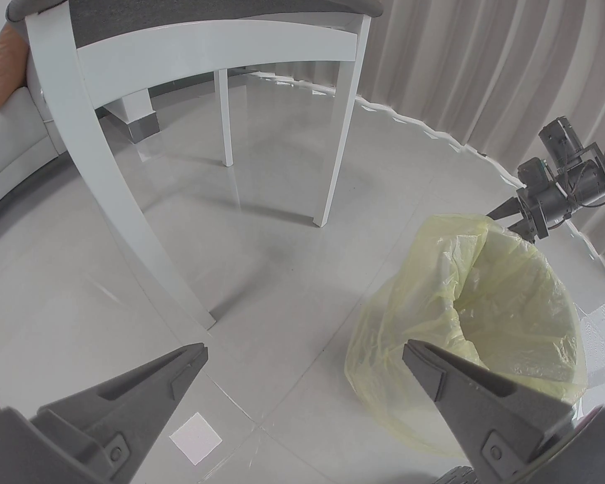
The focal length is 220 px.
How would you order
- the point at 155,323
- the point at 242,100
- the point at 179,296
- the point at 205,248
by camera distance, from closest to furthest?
the point at 179,296 → the point at 155,323 → the point at 205,248 → the point at 242,100

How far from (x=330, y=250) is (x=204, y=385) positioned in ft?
1.131

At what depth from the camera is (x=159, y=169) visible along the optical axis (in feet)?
1.898

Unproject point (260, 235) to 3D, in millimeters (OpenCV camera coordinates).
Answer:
(-90, -14, 463)

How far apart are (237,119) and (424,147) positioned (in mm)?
837

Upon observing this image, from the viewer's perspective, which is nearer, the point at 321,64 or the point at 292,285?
the point at 292,285

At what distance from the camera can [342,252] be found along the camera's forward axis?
18.08 inches

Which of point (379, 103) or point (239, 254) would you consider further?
point (379, 103)

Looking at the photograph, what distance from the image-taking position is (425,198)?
62.0 cm

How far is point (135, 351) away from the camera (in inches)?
11.43

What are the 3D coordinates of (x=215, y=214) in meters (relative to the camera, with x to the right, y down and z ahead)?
(-0.204, -0.065, 0.486)

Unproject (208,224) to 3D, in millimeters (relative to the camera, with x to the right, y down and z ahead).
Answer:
(-213, -40, 466)

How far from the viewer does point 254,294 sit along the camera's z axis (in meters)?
0.383

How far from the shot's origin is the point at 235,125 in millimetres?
794

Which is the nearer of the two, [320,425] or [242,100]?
[320,425]

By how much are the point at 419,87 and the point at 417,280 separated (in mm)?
1241

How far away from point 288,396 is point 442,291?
27.3cm

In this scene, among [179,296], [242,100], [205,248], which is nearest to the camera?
[179,296]

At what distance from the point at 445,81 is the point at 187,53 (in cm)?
128.7

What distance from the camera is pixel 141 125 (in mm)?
669

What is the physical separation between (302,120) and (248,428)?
3.323 feet

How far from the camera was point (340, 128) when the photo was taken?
320 mm

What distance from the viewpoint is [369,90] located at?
1.065 m
